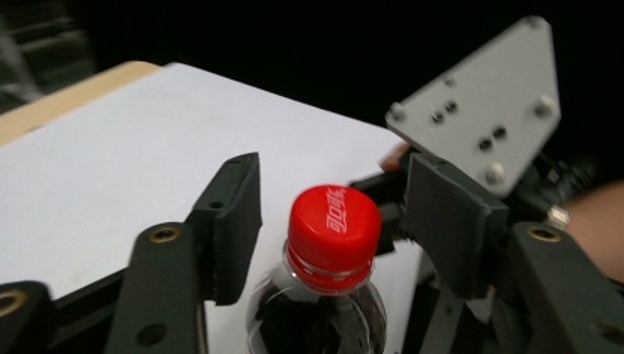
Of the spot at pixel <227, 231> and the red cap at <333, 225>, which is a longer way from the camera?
The red cap at <333, 225>
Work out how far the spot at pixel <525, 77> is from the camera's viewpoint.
12.0 cm
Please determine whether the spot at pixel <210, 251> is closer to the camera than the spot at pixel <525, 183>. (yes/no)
Yes
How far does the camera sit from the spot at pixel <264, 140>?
46.7 cm
